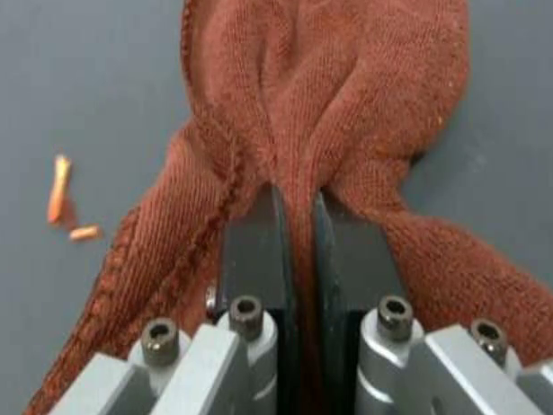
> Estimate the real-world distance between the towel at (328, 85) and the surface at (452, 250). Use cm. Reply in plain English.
The towel at (328, 85) and the surface at (452, 250) sit about 5.6 cm from each other.
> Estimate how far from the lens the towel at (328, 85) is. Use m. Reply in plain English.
The towel at (328, 85) is at a depth of 0.147 m.
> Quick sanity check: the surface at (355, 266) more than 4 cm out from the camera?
yes
